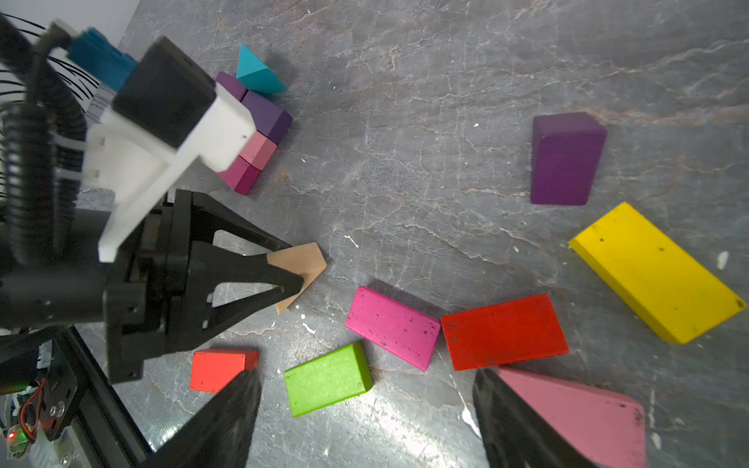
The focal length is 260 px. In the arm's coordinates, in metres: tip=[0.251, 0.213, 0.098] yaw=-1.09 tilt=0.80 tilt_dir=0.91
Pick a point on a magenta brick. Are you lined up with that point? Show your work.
Magenta brick: pixel (393, 325)
Going straight down, the gripper lands at: (415, 350)
Gap right in the picture ≈ -0.015 m
Gap up in the picture ≈ 0.013 m
Picture right, in the arm's axes = (cos(yaw), sin(yaw)) = (cos(-1.09), sin(-1.09)) = (0.462, -0.887)
Picture up, in the arm's axes = (-sin(yaw), cos(yaw)) = (0.887, 0.462)
Move = gap right · picture right + gap up · picture up = -0.015 · (0.462, -0.887) + 0.013 · (0.887, 0.462) = (0.005, 0.019) m
Target = tip + move = (0.251, 0.213) + (0.005, 0.019) = (0.256, 0.232) m
Length of the move = √(0.005² + 0.019²) = 0.01965 m
Lined up (within 0.02 m)? 0.01965 < 0.02, so yes
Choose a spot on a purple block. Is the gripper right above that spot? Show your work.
Purple block: pixel (568, 135)
Going straight down, the gripper lands at: (415, 350)
Gap right in the picture ≈ 0.090 m
Gap up in the picture ≈ 0.110 m
Picture right, in the arm's axes = (cos(yaw), sin(yaw)) = (cos(-1.09), sin(-1.09)) = (0.462, -0.887)
Picture up, in the arm's axes = (-sin(yaw), cos(yaw)) = (0.887, 0.462)
Move = gap right · picture right + gap up · picture up = 0.090 · (0.462, -0.887) + 0.110 · (0.887, 0.462) = (0.139, -0.029) m
Target = tip + move = (0.251, 0.213) + (0.139, -0.029) = (0.390, 0.184) m
Length of the move = √(0.139² + (-0.029)²) = 0.142 m
Lined up (within 0.02 m)? 0.142 ≥ 0.02, so no
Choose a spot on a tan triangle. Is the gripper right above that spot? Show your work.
Tan triangle: pixel (300, 259)
Going straight down, the gripper lands at: (415, 350)
Gap right in the picture ≈ -0.088 m
Gap up in the picture ≈ 0.057 m
Picture right, in the arm's axes = (cos(yaw), sin(yaw)) = (cos(-1.09), sin(-1.09)) = (0.462, -0.887)
Picture up, in the arm's axes = (-sin(yaw), cos(yaw)) = (0.887, 0.462)
Move = gap right · picture right + gap up · picture up = -0.088 · (0.462, -0.887) + 0.057 · (0.887, 0.462) = (0.010, 0.104) m
Target = tip + move = (0.251, 0.213) + (0.010, 0.104) = (0.261, 0.317) m
Length of the move = √(0.010² + 0.104²) = 0.104 m
Lined up (within 0.02 m)? 0.104 ≥ 0.02, so no
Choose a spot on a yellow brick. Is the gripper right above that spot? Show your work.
Yellow brick: pixel (609, 241)
Going straight down, the gripper lands at: (415, 350)
Gap right in the picture ≈ 0.104 m
Gap up in the picture ≈ 0.057 m
Picture right, in the arm's axes = (cos(yaw), sin(yaw)) = (cos(-1.09), sin(-1.09)) = (0.462, -0.887)
Picture up, in the arm's axes = (-sin(yaw), cos(yaw)) = (0.887, 0.462)
Move = gap right · picture right + gap up · picture up = 0.104 · (0.462, -0.887) + 0.057 · (0.887, 0.462) = (0.099, -0.066) m
Target = tip + move = (0.251, 0.213) + (0.099, -0.066) = (0.350, 0.147) m
Length of the move = √(0.099² + (-0.066)²) = 0.119 m
Lined up (within 0.02 m)? 0.119 ≥ 0.02, so no
